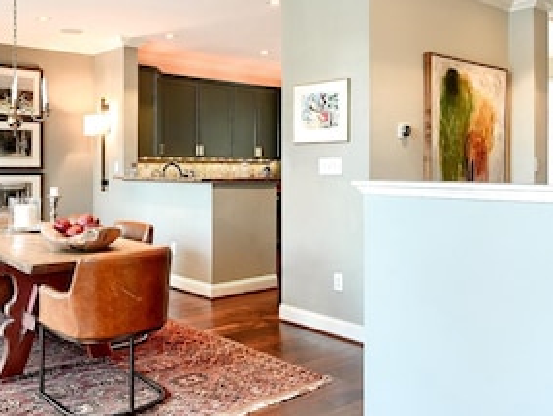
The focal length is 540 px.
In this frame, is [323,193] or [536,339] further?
[323,193]

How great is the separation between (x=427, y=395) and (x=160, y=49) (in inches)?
224

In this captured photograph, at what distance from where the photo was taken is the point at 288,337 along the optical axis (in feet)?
13.3

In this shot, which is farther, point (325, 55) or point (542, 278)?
point (325, 55)

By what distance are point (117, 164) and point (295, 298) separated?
3.15 m

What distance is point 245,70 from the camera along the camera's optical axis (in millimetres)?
8362

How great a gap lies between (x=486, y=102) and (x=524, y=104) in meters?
0.53

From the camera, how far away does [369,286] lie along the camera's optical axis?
226 centimetres

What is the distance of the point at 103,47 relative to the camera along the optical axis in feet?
20.6

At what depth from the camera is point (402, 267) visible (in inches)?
84.2

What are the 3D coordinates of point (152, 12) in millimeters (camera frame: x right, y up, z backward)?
(-1217, 1896, -4994)

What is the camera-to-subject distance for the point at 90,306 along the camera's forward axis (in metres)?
2.49

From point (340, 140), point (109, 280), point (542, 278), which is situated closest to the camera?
point (542, 278)

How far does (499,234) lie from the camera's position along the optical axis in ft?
6.24

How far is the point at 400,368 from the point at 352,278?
6.07ft

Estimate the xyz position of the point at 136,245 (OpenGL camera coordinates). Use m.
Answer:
(-0.81, -0.21, -3.03)

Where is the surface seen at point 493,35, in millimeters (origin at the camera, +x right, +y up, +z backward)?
(1861, 1529, -4952)

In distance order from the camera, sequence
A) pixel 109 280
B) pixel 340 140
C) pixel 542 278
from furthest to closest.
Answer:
pixel 340 140, pixel 109 280, pixel 542 278

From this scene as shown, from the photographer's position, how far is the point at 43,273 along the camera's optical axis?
95.7 inches

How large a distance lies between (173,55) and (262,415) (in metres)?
5.43

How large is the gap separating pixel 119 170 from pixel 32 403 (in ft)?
13.2

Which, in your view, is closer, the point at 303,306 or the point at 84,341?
the point at 84,341

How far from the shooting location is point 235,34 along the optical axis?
19.7 ft
